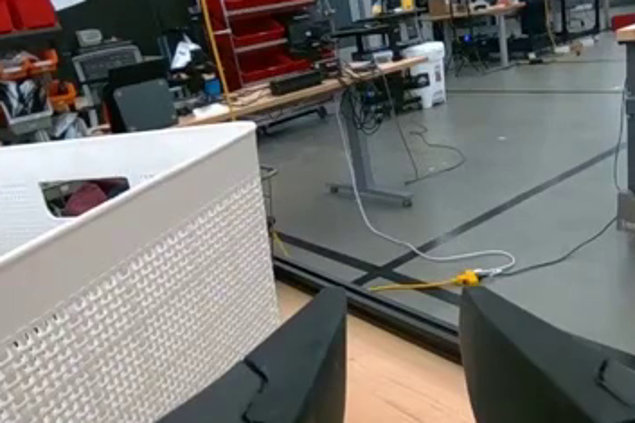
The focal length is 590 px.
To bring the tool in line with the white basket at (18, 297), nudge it left.
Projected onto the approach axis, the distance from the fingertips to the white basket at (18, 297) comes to 5.7 cm.
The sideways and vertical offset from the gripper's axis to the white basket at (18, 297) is 10.8 cm to the left and 2.9 cm down.
